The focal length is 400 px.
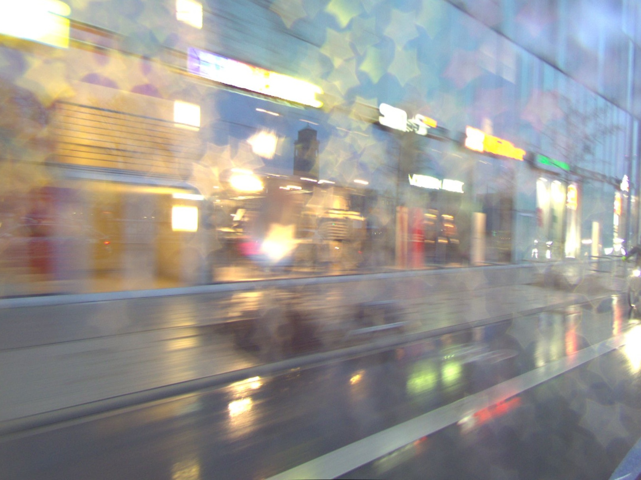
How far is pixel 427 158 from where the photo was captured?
17.9 meters

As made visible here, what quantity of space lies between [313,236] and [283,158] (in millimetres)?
13372

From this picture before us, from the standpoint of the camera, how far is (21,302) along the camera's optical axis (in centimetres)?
697

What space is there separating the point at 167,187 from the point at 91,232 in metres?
1.60

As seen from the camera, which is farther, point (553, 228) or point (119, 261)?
point (553, 228)

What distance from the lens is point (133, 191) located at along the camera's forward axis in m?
7.92

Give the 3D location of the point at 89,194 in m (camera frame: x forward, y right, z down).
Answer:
(7.50, -4.22, -0.81)

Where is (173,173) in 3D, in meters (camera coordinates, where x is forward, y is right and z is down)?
(8.33, -3.01, -1.32)

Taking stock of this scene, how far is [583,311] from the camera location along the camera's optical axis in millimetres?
8120

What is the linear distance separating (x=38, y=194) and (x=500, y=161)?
1485cm

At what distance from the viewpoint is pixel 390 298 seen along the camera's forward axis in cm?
862

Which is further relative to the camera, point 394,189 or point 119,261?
point 394,189

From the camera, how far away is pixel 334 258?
58.2 ft

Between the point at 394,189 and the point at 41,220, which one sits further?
the point at 394,189

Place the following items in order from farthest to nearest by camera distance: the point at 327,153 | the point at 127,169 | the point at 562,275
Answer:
1. the point at 562,275
2. the point at 327,153
3. the point at 127,169

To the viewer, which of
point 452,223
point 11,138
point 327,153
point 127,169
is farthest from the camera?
point 452,223

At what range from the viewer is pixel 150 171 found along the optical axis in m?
8.08

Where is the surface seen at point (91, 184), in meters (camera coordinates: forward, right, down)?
(7.54, -4.19, -0.99)

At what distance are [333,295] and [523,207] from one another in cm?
1192

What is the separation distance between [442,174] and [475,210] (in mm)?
2245

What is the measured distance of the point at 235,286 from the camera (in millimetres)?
9181

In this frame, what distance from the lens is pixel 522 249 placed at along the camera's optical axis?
1674cm

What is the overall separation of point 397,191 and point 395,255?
290 centimetres
